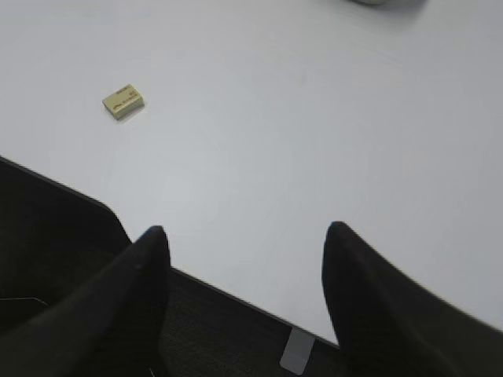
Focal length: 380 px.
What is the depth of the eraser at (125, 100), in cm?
35.8
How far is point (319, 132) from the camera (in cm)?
38.4
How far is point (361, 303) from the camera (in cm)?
9.0
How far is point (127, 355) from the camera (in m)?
0.08
